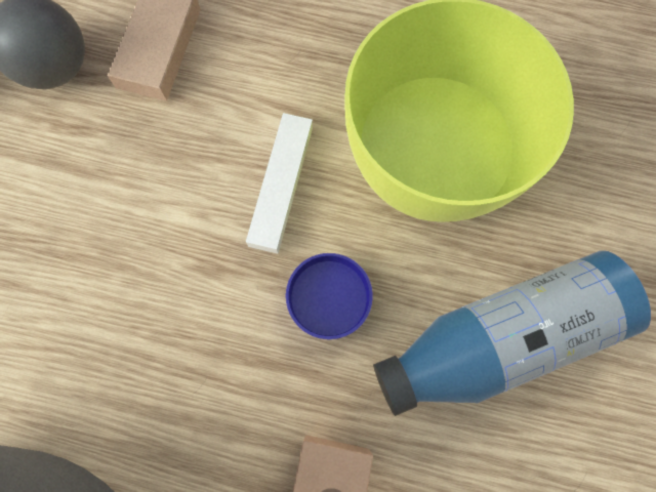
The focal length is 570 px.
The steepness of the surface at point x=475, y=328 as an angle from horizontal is 28°.
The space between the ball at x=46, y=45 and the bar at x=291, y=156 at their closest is 13.4 centimetres.
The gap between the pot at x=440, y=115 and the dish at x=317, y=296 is 4.0 centimetres.
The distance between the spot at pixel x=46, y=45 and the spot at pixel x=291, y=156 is 16.0 centimetres.
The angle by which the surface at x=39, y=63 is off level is 62°.
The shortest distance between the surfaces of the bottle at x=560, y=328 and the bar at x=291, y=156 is 9.0 centimetres.
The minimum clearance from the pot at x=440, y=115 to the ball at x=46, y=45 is 17.5 centimetres.
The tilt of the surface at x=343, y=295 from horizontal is 0°.
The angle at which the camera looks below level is 76°.
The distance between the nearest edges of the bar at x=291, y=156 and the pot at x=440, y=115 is 2.8 centimetres.
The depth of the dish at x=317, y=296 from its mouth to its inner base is 1.0 centimetres.
